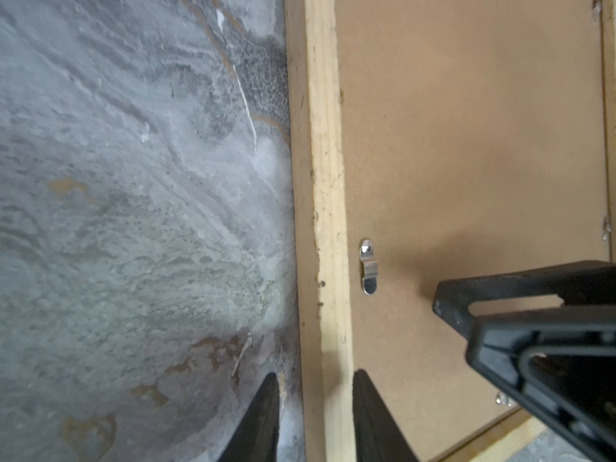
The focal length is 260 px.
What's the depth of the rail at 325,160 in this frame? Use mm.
Roughly 101 mm.
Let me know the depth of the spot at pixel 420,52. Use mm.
Roughly 138 mm.
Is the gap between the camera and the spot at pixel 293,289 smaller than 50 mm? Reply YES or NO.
NO.
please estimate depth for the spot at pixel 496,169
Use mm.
Roughly 163 mm.
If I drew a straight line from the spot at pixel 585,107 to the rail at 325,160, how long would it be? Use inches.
Roughly 11.1 in.
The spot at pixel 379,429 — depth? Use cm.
Roughly 6.5 cm.
